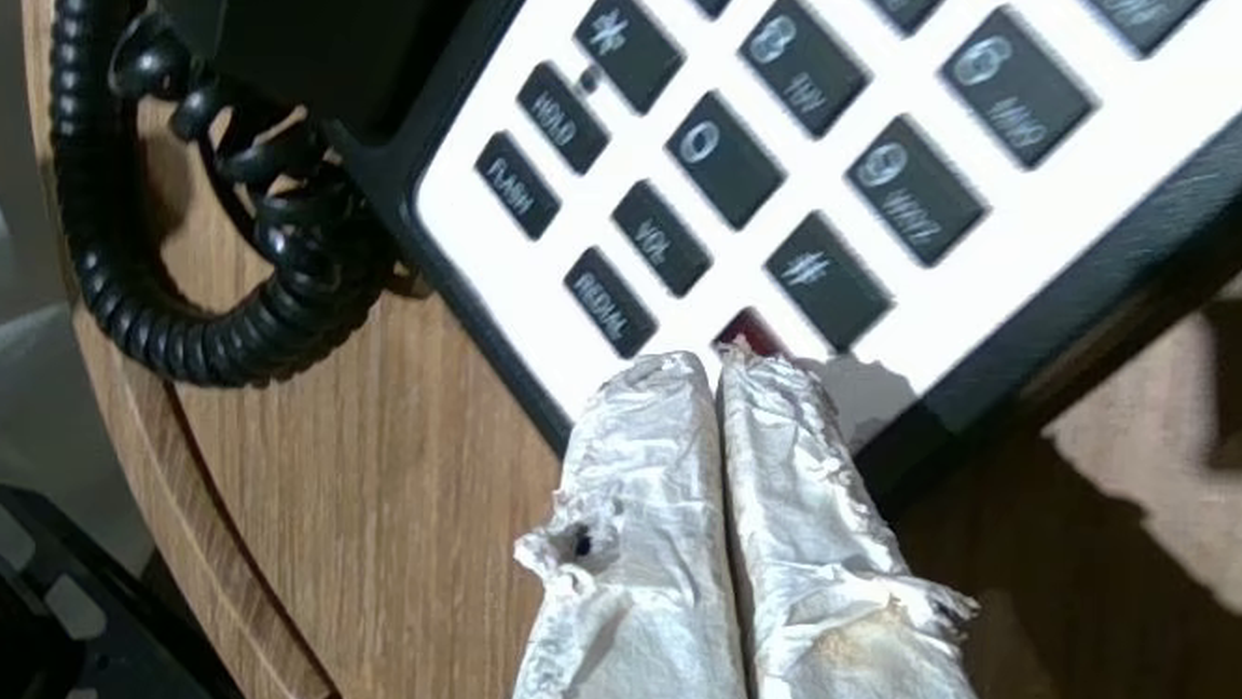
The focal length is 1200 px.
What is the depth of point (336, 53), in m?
0.168
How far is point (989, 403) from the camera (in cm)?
13.5
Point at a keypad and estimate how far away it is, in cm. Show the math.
Pixel: (814, 79)
Opposite edges: (763, 18), (842, 110)
Size in pixels = sqrt((842 - 763)^2 + (110 - 18)^2) = 121 px
Actual size ≈ 1.5 cm
Distance = focal length * actual size / size in pixels = 1200 * 1.5 / 121 = 14.9 cm
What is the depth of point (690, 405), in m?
0.109
